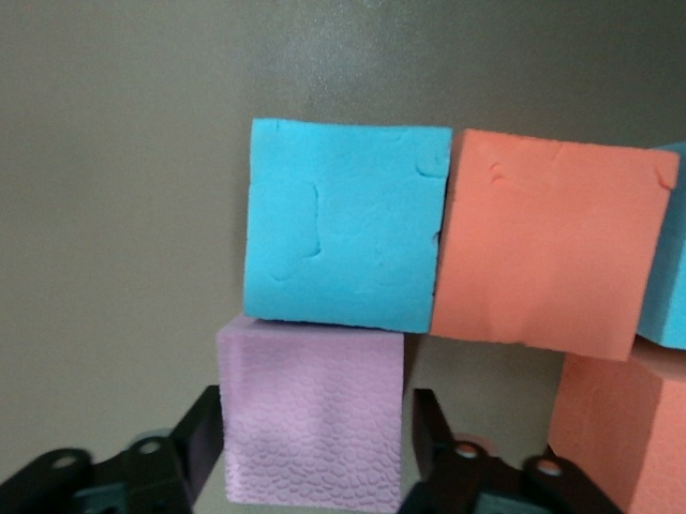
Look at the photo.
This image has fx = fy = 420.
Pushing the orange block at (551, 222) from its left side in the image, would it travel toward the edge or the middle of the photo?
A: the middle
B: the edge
B

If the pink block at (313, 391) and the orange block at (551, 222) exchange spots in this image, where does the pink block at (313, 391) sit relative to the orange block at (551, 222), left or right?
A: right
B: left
A

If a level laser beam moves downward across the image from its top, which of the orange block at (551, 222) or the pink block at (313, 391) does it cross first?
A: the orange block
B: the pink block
A

